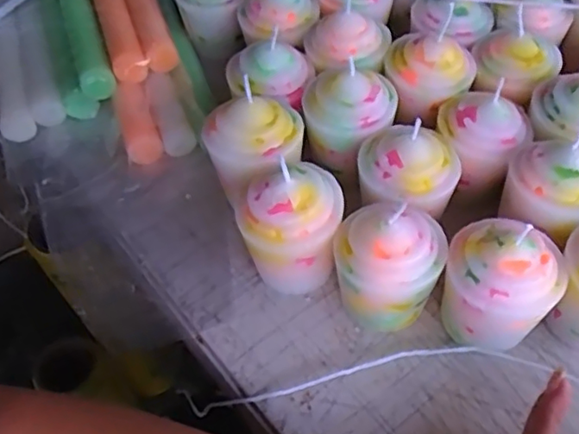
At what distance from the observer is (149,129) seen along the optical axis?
40.3 centimetres

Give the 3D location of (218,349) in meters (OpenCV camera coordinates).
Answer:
(-0.039, 0.074, 0.332)

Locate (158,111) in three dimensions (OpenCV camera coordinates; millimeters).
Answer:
(-87, -70, 403)

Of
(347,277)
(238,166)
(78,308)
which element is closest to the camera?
(347,277)

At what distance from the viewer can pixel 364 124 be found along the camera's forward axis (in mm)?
350

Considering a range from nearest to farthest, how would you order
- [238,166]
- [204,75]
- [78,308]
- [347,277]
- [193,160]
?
[347,277] < [238,166] < [193,160] < [204,75] < [78,308]

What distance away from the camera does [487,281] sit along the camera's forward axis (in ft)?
0.91

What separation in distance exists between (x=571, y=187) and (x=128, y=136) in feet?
0.91

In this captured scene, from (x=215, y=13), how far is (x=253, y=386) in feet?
0.89

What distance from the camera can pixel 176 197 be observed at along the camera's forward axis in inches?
15.47

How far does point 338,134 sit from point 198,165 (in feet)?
0.34

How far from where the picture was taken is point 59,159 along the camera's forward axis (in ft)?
1.36

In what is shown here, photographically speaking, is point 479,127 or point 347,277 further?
point 479,127

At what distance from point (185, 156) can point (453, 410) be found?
9.31 inches

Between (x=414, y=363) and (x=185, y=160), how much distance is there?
0.669 feet

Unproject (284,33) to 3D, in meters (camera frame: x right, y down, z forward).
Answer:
(-0.003, -0.126, 0.411)

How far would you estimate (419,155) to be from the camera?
321 mm

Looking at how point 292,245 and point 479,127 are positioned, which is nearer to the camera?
point 292,245

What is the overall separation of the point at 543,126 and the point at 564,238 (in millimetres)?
82

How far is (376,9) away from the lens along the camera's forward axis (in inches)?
16.48

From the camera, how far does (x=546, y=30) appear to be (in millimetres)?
402

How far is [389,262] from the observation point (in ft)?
0.93
